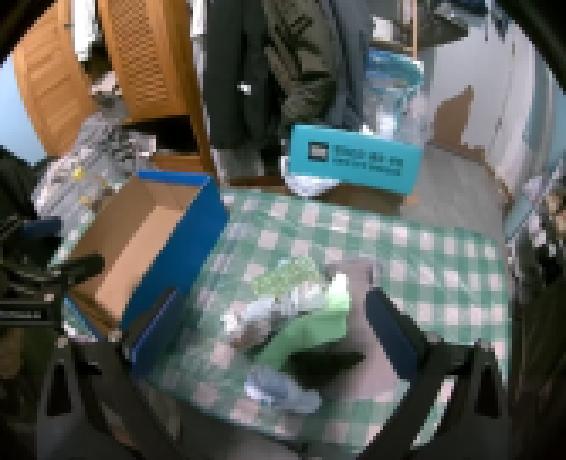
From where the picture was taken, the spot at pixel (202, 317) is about 297 mm away.
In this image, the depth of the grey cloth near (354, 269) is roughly 292 mm.
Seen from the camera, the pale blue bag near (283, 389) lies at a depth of 196 mm.
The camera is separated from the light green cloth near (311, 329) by 246 mm.
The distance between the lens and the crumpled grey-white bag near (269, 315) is 260 mm.
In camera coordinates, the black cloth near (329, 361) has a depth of 214 mm.
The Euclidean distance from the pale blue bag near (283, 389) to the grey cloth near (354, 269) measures 187 mm.
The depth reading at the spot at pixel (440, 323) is 262 mm.
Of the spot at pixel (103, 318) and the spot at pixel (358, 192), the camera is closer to the spot at pixel (103, 318).
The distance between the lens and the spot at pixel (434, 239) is 343 mm.
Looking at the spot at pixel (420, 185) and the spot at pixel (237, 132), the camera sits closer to the spot at pixel (237, 132).
